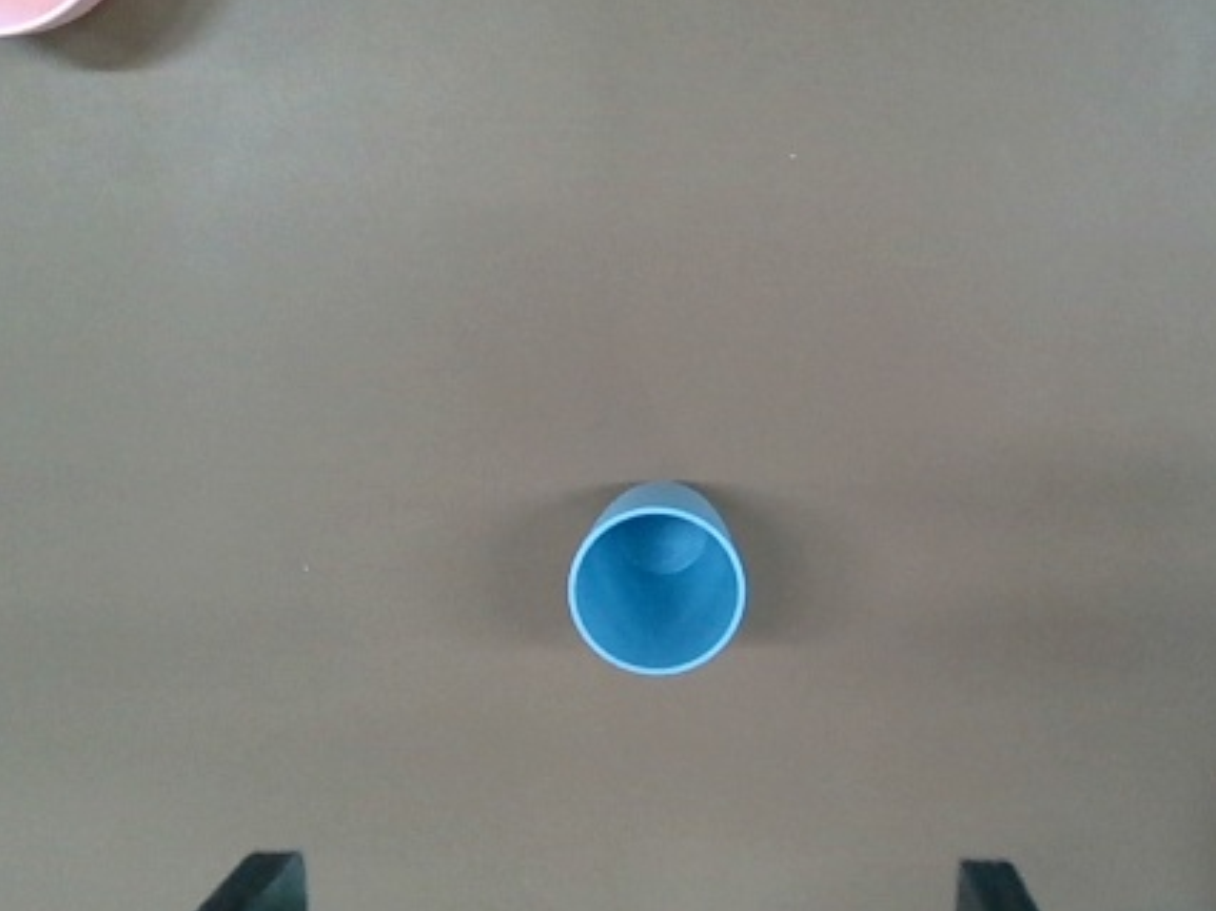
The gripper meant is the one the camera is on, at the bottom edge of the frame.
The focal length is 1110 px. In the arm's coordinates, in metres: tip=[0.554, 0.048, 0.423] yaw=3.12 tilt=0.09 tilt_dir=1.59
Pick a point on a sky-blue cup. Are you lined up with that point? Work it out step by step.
Sky-blue cup: pixel (655, 578)
Spot straight below the gripper: (683, 434)
Offset right in the image ≈ -0.016 m
Offset up in the image ≈ -0.075 m
Image right, in the arm's axes = (cos(yaw), sin(yaw)) = (cos(3.12), sin(3.12)) = (-1.000, 0.022)
Image up, in the arm's axes = (-sin(yaw), cos(yaw)) = (-0.022, -1.000)
Move = offset right × image right + offset up × image up = -0.016 × (-1.000, 0.022) + (-0.075) × (-0.022, -1.000) = (0.018, 0.075) m
Goal = tip + move = (0.554, 0.048) + (0.018, 0.075) = (0.572, 0.123) m
Length of the move = √(0.018² + 0.075²) = 0.077 m
Lined up (within 0.02 m)? 0.077 ≥ 0.02, so no
